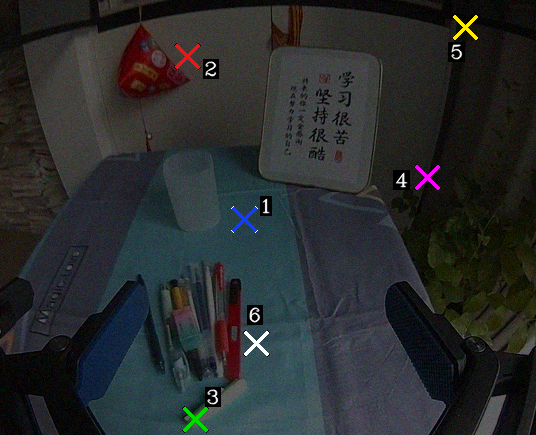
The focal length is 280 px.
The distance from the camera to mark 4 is 90.7 centimeters.
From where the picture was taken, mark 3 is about 20.2 centimeters away.
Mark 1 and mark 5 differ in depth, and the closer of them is mark 1.
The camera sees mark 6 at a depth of 27.2 centimeters.
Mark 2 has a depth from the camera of 65.0 centimeters.
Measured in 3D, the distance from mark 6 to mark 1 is 20.0 centimeters.
